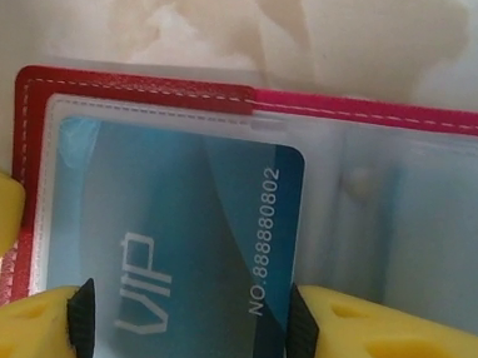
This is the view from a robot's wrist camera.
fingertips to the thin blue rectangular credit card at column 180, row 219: 17 mm
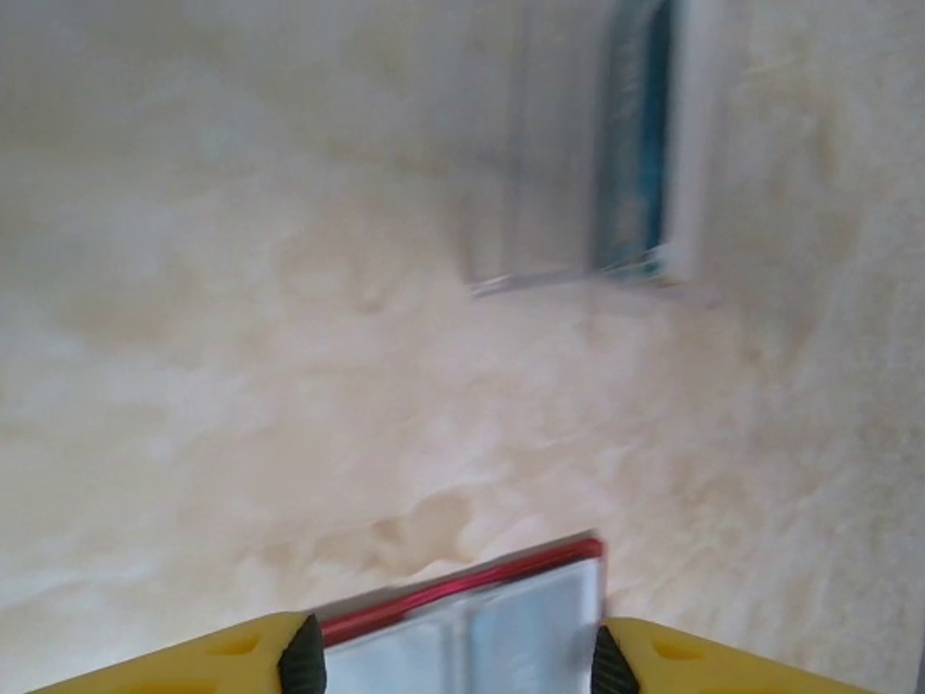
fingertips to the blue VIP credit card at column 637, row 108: 155 mm
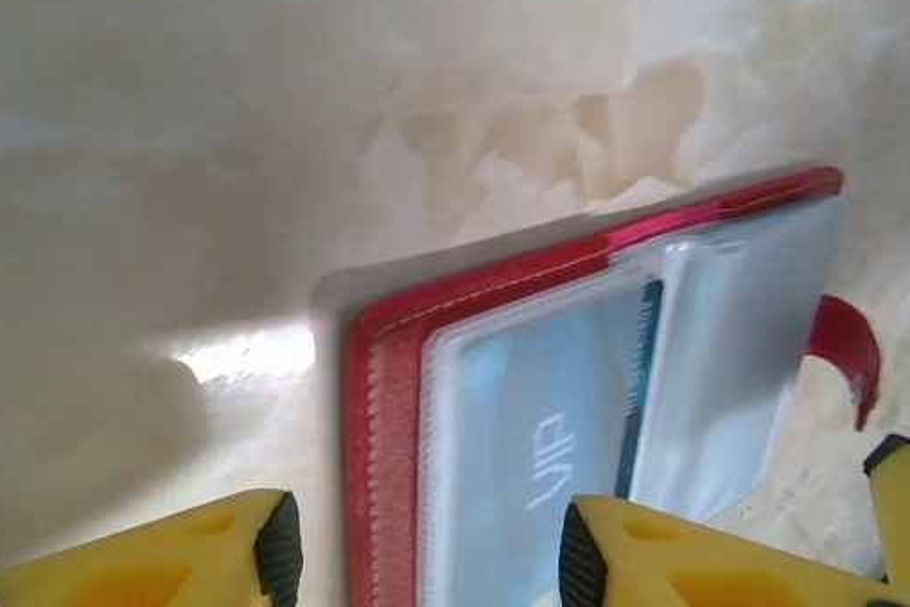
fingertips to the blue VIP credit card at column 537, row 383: 43 mm
